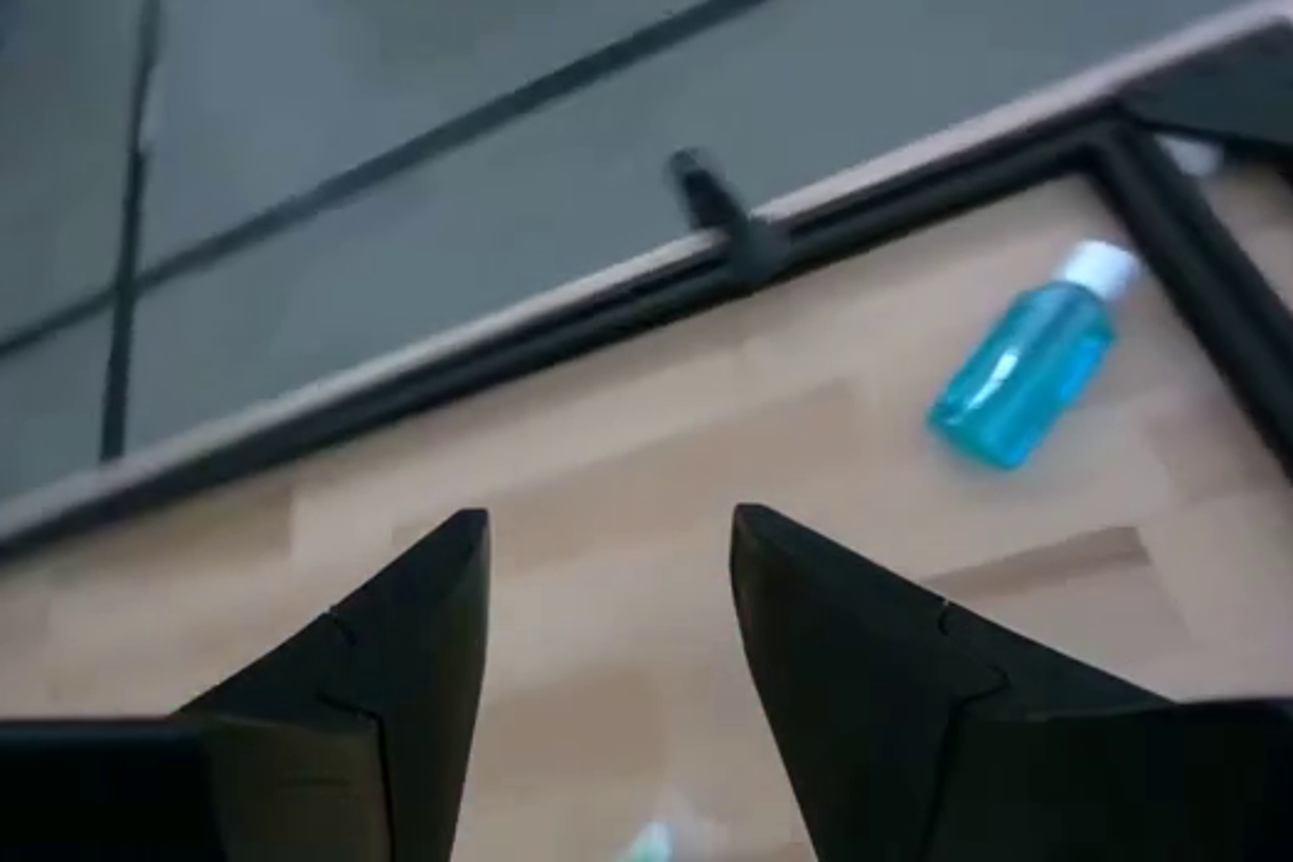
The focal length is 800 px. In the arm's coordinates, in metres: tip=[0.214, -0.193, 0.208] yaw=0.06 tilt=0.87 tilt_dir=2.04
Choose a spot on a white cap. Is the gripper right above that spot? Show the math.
White cap: pixel (1099, 267)
Spot straight below the gripper: (836, 684)
Offset right in the image ≈ 0.116 m
Offset up in the image ≈ 0.142 m
Image right, in the arm's axes = (cos(yaw), sin(yaw)) = (cos(0.06), sin(0.06)) = (0.998, 0.060)
Image up, in the arm's axes = (-sin(yaw), cos(yaw)) = (-0.060, 0.998)
Move = offset right * image right + offset up * image up = 0.116 * (0.998, 0.060) + 0.142 * (-0.060, 0.998) = (0.107, 0.149) m
Target = tip + move = (0.214, -0.193) + (0.107, 0.149) = (0.321, -0.044) m
Distance to move = sqrt(0.107^2 + 0.149^2) = 0.183 m
Lined up (within 0.02 m)? 0.183 >= 0.02, so no
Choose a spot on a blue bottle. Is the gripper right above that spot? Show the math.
Blue bottle: pixel (1033, 365)
Spot straight below the gripper: (836, 684)
Offset right in the image ≈ 0.086 m
Offset up in the image ≈ 0.106 m
Image right, in the arm's axes = (cos(yaw), sin(yaw)) = (cos(0.06), sin(0.06)) = (0.998, 0.060)
Image up, in the arm's axes = (-sin(yaw), cos(yaw)) = (-0.060, 0.998)
Move = offset right * image right + offset up * image up = 0.086 * (0.998, 0.060) + 0.106 * (-0.060, 0.998) = (0.079, 0.111) m
Target = tip + move = (0.214, -0.193) + (0.079, 0.111) = (0.293, -0.082) m
Distance to move = sqrt(0.079^2 + 0.111^2) = 0.136 m
Lined up (within 0.02 m)? 0.136 >= 0.02, so no
